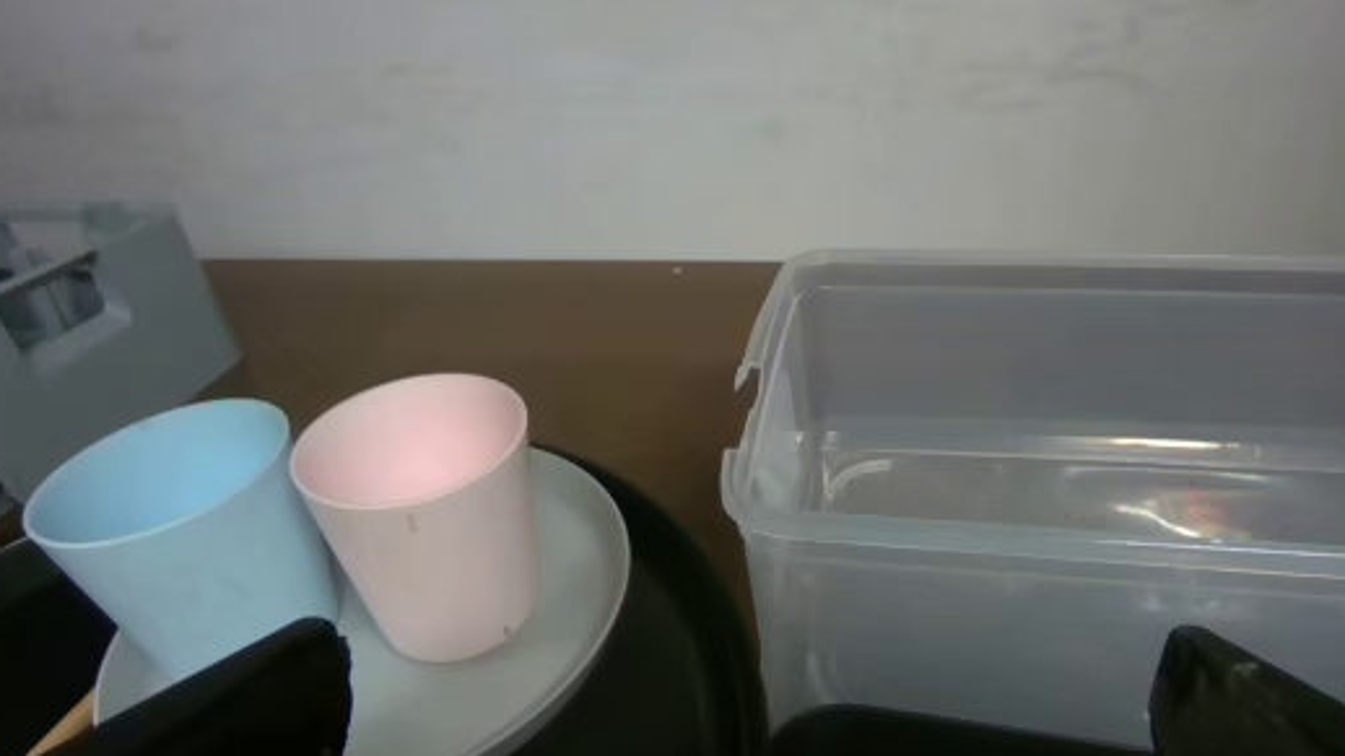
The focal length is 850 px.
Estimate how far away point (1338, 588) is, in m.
0.197
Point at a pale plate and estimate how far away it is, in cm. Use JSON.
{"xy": [445, 718], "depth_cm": 28.6}
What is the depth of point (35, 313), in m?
0.410
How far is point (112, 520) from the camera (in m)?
0.267
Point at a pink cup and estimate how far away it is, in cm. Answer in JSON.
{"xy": [408, 458], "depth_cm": 28.7}
